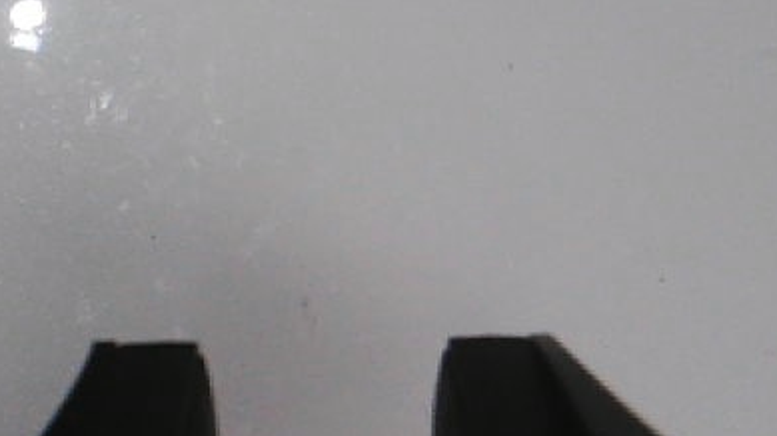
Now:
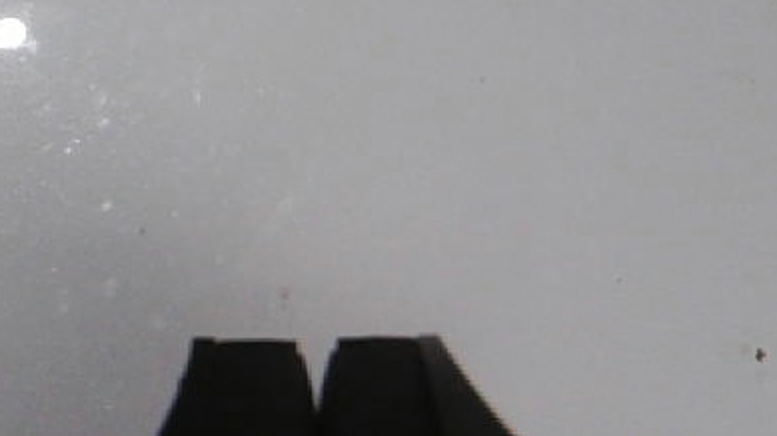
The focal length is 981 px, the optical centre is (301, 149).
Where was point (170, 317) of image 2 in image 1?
[189, 327]
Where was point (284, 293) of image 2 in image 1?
[306, 297]
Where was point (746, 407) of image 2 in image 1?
out of view
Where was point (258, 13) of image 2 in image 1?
[271, 0]
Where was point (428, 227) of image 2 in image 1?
[457, 223]
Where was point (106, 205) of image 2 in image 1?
[117, 208]
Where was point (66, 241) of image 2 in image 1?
[76, 248]
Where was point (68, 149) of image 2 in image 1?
[76, 150]
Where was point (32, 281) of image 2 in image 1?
[42, 291]
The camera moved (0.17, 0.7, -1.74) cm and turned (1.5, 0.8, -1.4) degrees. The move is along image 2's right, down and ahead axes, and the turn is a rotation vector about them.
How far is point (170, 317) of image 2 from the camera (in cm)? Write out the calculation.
Same point in image 1: (189, 327)
Lens distortion: small
Corrected for the turn = (189, 327) rotated by (-1.5, -0.8, 1.4) degrees = (170, 351)
Disparity in y = 351 - 317 = 34 px
Pixels from centre = 351 - 149 = 202 px
Depth = (focal length * move down - pixels from centre * move ahead) / disparity = (981 * 0.7 - 202 * (-1.74)) / 34 = (686.7 - (-351.48)) / 34 = 1038.18 / 34 = 30.5 cm
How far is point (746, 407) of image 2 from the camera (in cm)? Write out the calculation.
Same point in image 1: out of view, so can't triangulate
Depth by eye ≈ 30.6 cm
